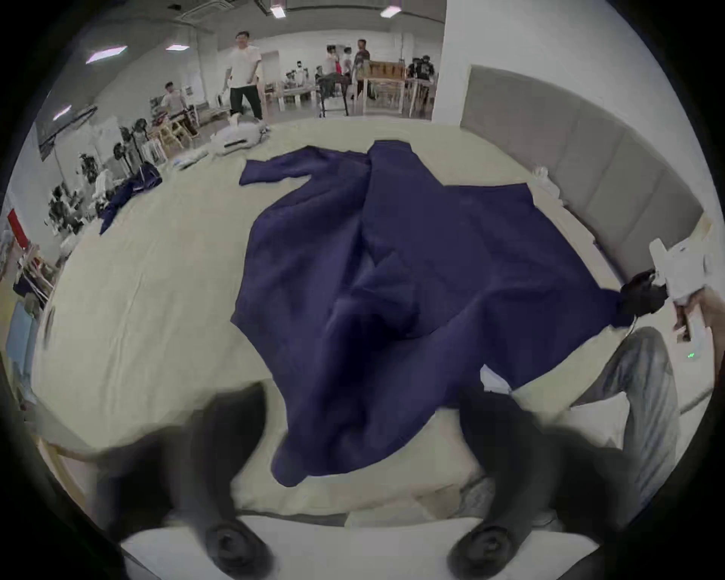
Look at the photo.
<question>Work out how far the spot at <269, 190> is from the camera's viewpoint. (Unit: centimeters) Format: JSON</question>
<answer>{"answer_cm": 32.0}</answer>
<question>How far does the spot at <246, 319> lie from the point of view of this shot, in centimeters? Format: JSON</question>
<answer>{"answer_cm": 18.5}</answer>
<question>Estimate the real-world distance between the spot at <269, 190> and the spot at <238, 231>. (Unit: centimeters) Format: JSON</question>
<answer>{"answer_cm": 10.8}</answer>
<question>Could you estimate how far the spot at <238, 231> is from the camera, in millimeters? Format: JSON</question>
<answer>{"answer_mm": 260}</answer>
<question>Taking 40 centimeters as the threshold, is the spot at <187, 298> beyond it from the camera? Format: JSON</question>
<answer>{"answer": false}</answer>
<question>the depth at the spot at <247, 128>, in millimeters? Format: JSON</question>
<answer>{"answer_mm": 452}</answer>
